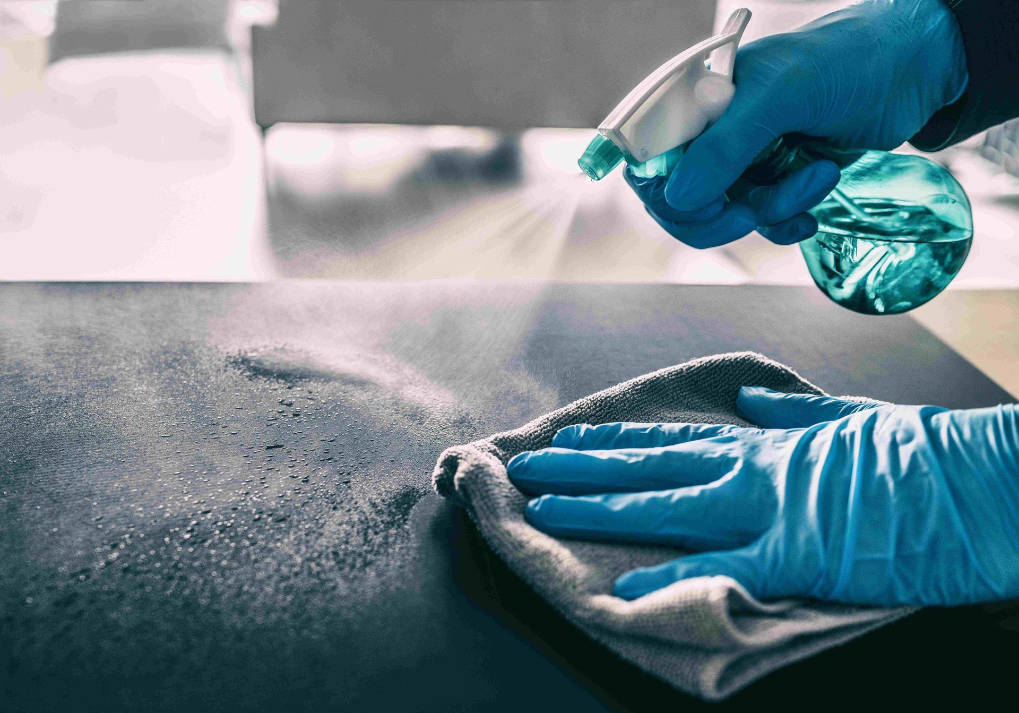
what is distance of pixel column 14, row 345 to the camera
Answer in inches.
22.1 in.
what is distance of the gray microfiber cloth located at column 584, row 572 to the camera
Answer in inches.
15.5 in.
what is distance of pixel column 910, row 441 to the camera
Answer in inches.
17.4 in.
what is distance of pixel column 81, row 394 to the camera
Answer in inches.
20.4 in.
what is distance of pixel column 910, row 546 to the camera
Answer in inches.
16.1 in.
